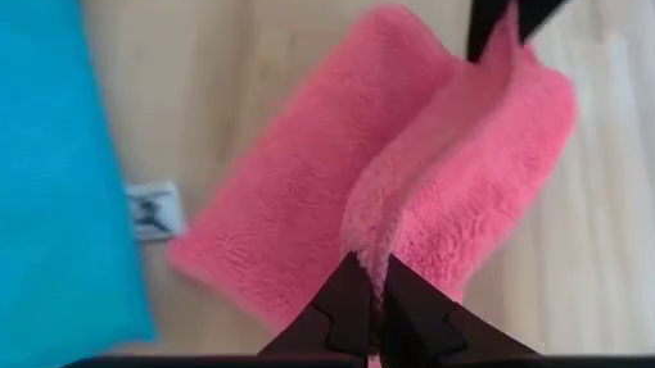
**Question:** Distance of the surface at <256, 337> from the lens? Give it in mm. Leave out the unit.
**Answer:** 156

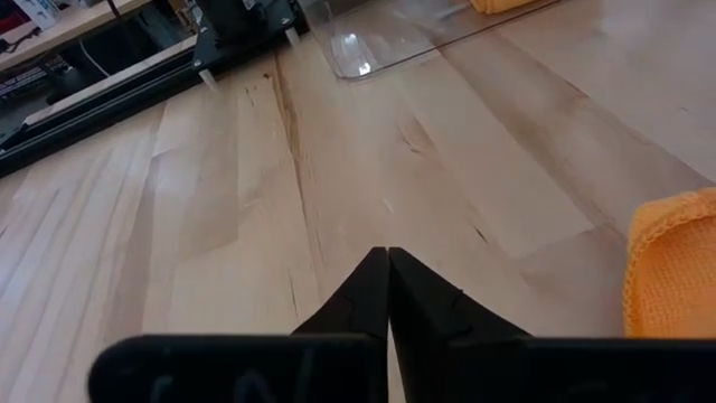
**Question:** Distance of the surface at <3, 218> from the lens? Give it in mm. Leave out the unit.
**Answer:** 366

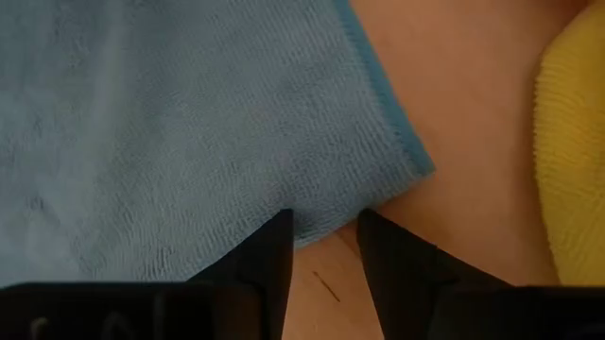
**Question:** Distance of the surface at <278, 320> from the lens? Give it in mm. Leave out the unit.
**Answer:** 76

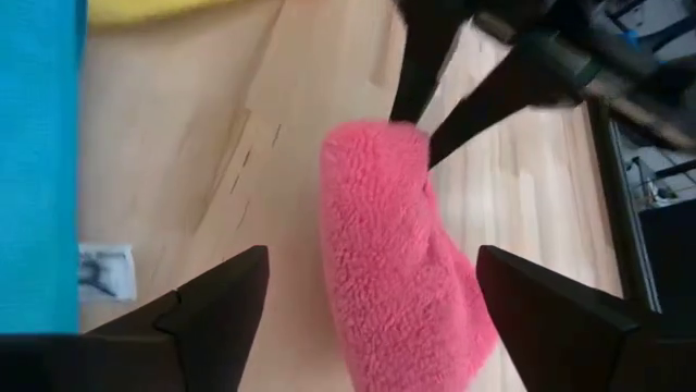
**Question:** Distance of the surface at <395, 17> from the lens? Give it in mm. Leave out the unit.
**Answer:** 280

